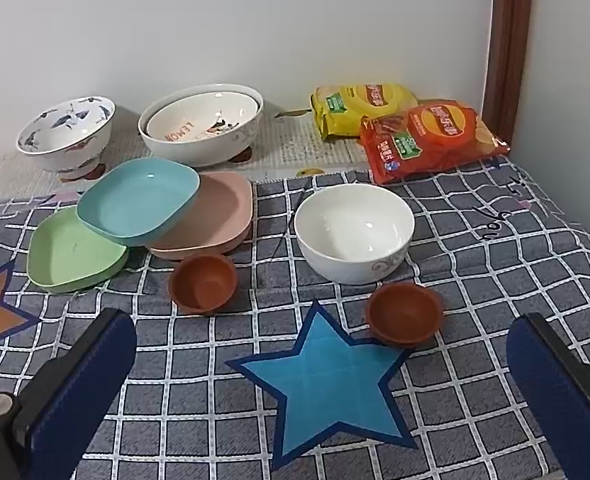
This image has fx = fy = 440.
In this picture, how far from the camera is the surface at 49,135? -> Its depth is about 67.1cm.
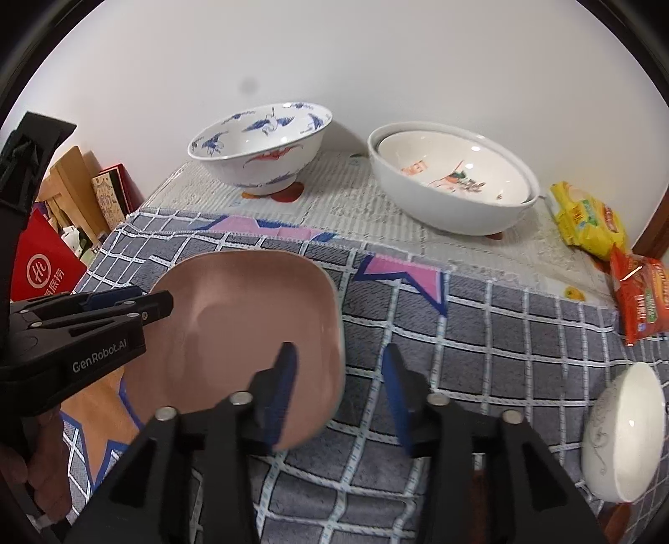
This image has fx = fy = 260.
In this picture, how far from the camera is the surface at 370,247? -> Its depth is about 22.1cm.
